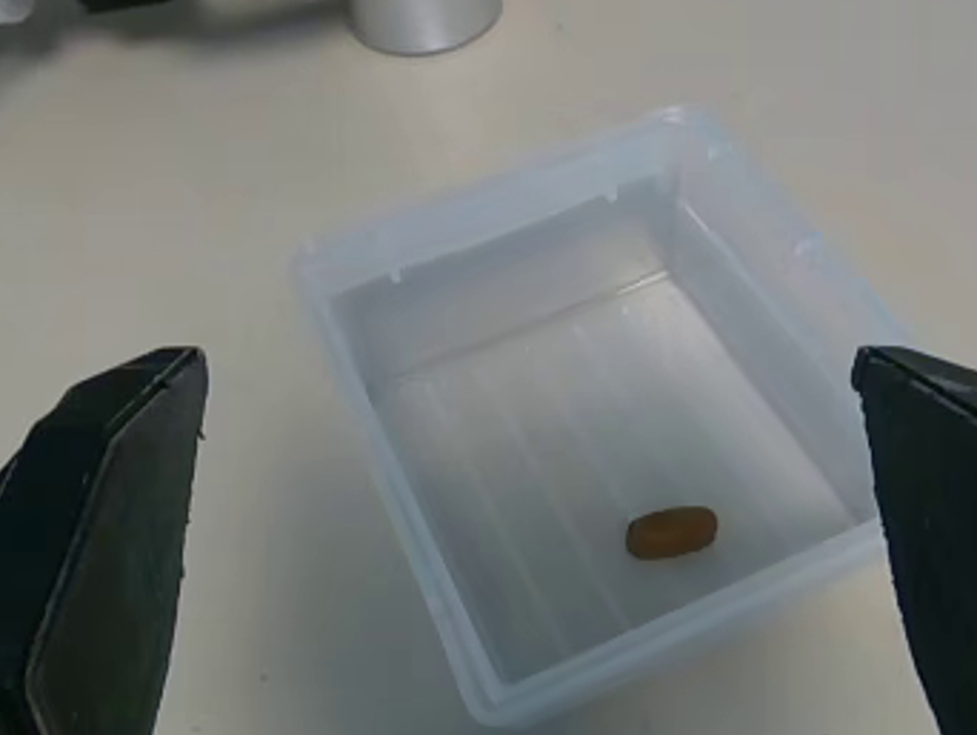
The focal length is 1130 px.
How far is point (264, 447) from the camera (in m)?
0.277
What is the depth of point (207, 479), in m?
0.272
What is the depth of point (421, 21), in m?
0.367
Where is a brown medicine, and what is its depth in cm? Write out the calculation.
Location: (669, 530)
Edges: (628, 539), (718, 526)
Apparent size = √((718 − 628)² + (539 − 526)²) = 91 px
Physical size ≈ 2.0 cm
Distance = focal length × physical size ÷ apparent size = 1130 × 2.0 ÷ 91 = 24.8 cm
